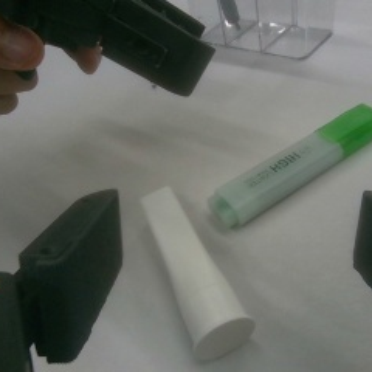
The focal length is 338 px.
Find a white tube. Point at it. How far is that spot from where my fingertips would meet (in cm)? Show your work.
Where the fingertips would meet: at (233, 205), depth ≈ 11.2 cm
White tube: at (194, 272), depth ≈ 14.6 cm
Ahead = object depth − fingertip depth = 14.6 − 11.2 = 3.4 cm
Right of the fingertips ≈ -1.4 cm
Down from the fingertips ≈ 3.1 cm
Total distance = √(ahead² + right² + down²) = √(3.4² + (-1.4)² + 3.1²) = 4.8 cm
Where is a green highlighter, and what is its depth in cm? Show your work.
Pixel: (298, 164)
Edge pixels: (288, 148), (309, 180)
Span in the image = √((309 − 288)² + (180 − 148)²) = 38 px
True span ≈ 2.2 cm
Depth = focal length × true span / span in the image = 338 × 2.2 / 38 = 19.6 cm
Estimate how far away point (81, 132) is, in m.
0.281
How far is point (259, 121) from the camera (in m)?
0.245
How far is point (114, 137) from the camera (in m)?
0.267
